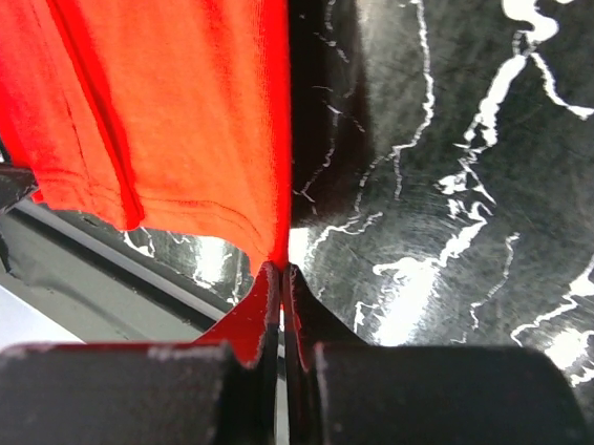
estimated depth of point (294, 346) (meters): 0.08
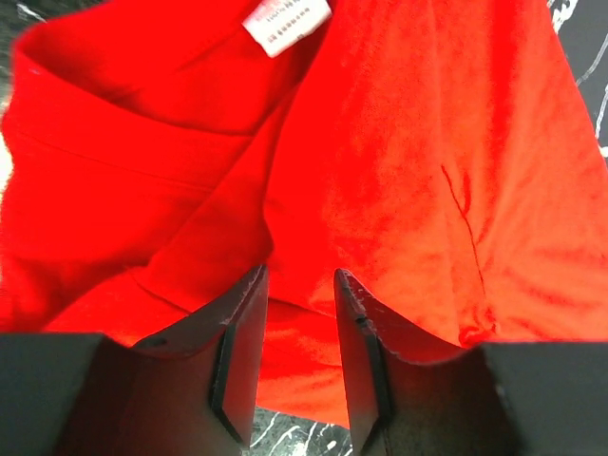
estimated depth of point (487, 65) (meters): 0.18
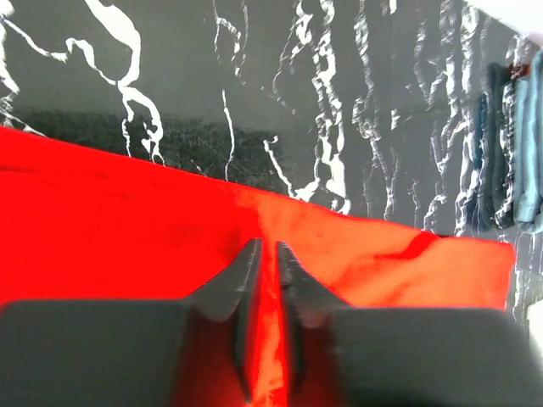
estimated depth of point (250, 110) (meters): 0.20
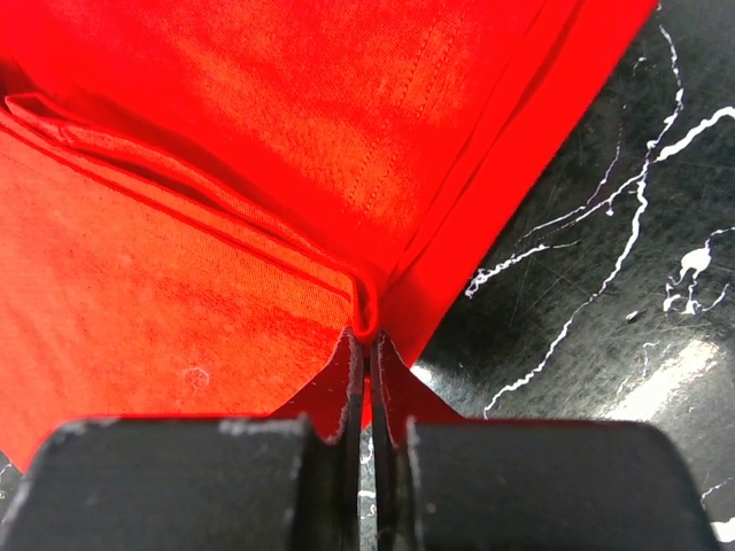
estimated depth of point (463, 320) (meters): 0.14
